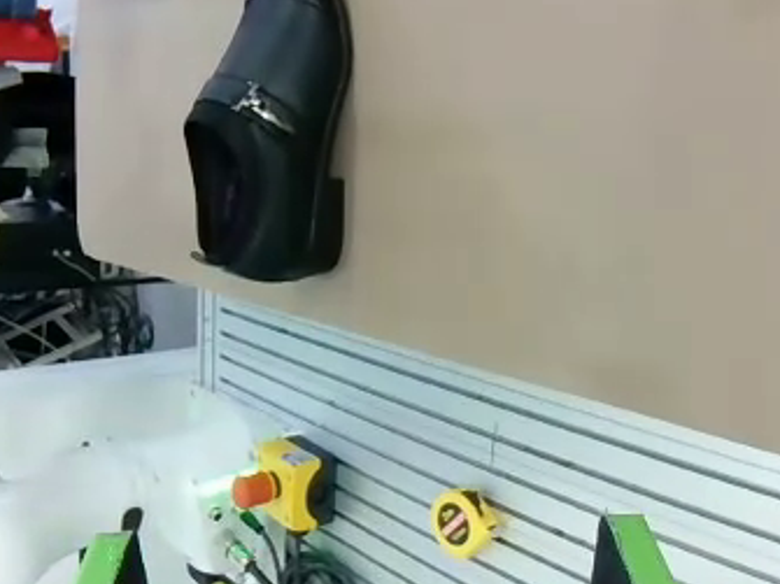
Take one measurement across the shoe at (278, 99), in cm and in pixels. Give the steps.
Physical span ≈ 10.0 cm
Edge pixels: (200, 96), (342, 103)
Span in pixels = √((342 − 200)² + (103 − 96)²) = 142 px
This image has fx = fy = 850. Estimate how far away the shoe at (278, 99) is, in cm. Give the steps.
Distance from the camera = focal length × physical span / span in pixels = 850 × 10.0 / 142 = 59.9 cm
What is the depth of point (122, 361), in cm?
231.4
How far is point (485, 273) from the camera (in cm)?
51.1
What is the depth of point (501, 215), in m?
0.497
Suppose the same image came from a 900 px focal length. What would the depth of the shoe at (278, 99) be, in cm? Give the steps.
Distance from the camera = focal length × physical span / span in pixels = 900 × 10.0 / 142 = 63.4 cm
